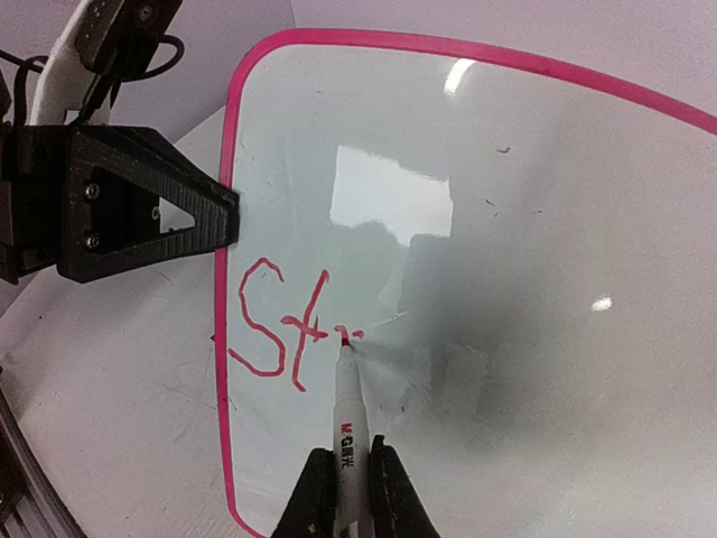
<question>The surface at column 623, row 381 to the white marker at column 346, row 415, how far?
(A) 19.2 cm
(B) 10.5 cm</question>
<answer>B</answer>
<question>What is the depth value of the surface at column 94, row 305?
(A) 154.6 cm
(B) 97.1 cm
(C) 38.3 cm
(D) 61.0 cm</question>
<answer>C</answer>
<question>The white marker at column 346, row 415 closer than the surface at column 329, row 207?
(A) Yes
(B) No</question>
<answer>A</answer>
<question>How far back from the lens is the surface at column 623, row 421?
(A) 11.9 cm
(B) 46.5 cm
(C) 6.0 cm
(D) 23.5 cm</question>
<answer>A</answer>
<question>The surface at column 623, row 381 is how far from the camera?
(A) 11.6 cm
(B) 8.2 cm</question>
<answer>A</answer>
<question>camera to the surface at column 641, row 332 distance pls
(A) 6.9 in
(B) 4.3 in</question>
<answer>B</answer>
